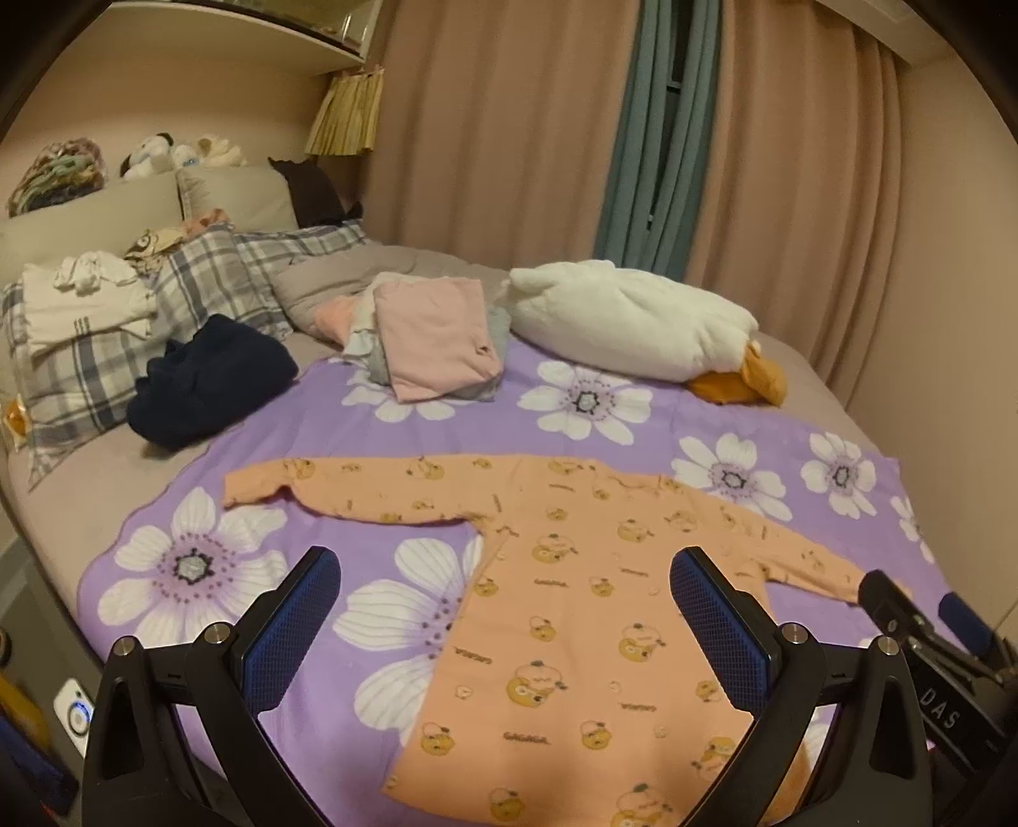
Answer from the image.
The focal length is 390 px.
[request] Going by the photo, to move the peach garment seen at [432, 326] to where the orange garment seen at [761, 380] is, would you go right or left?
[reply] right
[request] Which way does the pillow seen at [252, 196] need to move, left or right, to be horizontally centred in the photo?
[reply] right
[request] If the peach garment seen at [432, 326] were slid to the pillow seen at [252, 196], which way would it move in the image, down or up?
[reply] up
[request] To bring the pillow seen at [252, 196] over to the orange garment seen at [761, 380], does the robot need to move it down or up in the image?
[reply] down
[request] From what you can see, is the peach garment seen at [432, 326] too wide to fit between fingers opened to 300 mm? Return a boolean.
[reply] false
